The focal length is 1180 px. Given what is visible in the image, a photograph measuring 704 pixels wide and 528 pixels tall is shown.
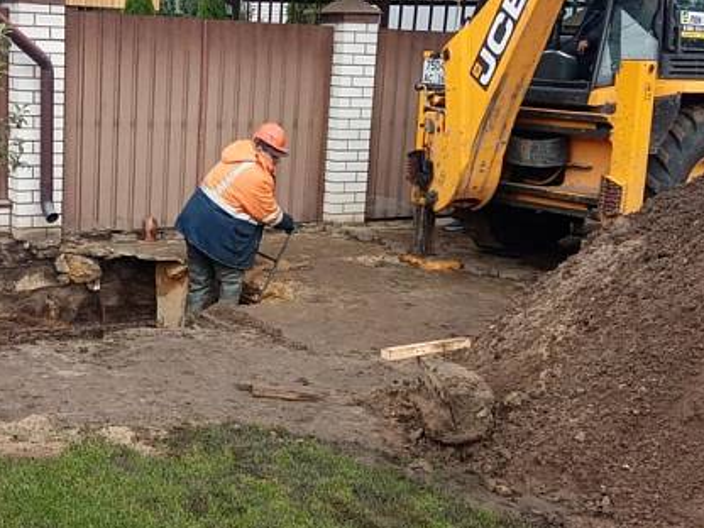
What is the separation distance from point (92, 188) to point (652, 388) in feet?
20.9

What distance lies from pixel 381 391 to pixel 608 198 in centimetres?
327

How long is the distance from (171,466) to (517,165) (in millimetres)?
5428

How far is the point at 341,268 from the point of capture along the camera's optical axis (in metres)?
10.4

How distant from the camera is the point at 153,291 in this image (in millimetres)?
10566

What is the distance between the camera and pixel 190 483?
207 inches

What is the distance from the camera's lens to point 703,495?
17.3 ft

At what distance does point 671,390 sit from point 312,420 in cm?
183

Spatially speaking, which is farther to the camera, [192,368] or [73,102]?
[73,102]

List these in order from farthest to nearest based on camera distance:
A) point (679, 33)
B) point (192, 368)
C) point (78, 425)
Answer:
1. point (679, 33)
2. point (192, 368)
3. point (78, 425)

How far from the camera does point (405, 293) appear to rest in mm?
9654

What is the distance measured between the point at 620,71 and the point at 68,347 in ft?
15.2

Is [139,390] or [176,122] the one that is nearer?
[139,390]

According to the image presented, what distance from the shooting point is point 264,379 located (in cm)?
702

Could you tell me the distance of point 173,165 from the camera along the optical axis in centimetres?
1129

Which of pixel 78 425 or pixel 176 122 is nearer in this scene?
pixel 78 425

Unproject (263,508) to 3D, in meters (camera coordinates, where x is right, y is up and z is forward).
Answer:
(-0.38, -1.05, 5.06)

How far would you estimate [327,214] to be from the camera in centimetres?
1234

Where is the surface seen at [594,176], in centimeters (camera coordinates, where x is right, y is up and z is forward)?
(197, 71, 981)

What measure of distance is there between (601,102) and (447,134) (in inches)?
49.1

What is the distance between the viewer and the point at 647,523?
5261 mm

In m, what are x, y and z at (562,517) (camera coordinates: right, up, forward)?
(0.93, -1.13, 5.36)

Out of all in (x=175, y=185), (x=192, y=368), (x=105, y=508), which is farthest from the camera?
(x=175, y=185)
